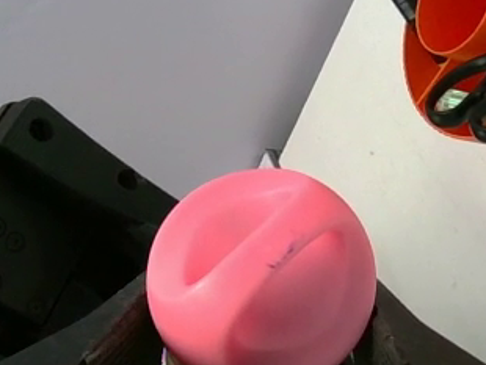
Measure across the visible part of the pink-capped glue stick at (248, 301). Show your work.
Actual span ≈ 4.2 cm
Edge pixels: (156, 327), (374, 266)
Span in pixels = √((374 − 156)² + (327 − 266)²) = 226 px
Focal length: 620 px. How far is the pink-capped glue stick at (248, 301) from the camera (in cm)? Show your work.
Distance = focal length × actual span ÷ span in pixels = 620 × 4.2 ÷ 226 = 11.5 cm
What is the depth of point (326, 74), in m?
0.698
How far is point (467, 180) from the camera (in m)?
0.483
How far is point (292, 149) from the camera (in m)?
0.757
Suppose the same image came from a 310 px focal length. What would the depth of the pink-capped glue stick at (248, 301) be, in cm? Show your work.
Distance = focal length × actual span ÷ span in pixels = 310 × 4.2 ÷ 226 = 5.8 cm
